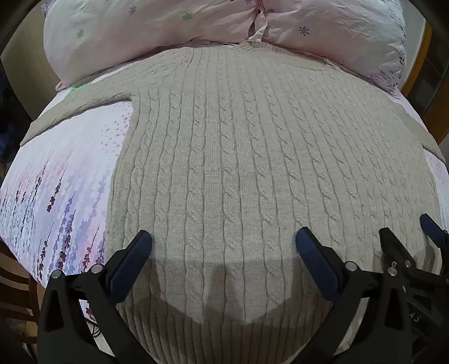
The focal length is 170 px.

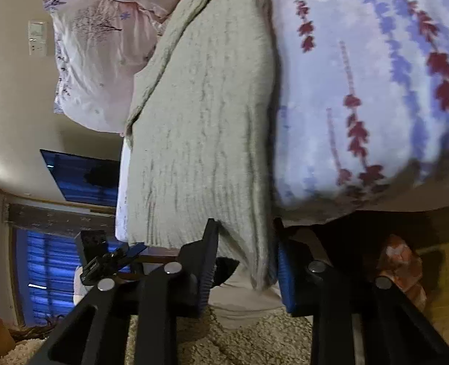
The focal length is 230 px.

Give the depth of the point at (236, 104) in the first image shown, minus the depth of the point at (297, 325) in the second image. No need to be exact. -0.03 m
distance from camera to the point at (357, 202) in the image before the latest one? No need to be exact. approximately 0.12 m
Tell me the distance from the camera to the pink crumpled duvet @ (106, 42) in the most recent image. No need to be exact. approximately 0.45 m
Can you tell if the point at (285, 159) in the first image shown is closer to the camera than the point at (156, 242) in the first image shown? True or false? false
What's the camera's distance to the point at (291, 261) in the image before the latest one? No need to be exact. approximately 0.10 m
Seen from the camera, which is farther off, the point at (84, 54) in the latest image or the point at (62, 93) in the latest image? the point at (62, 93) in the latest image
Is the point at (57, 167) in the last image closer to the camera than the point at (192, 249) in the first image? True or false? false
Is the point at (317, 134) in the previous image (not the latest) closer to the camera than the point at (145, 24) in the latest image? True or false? true
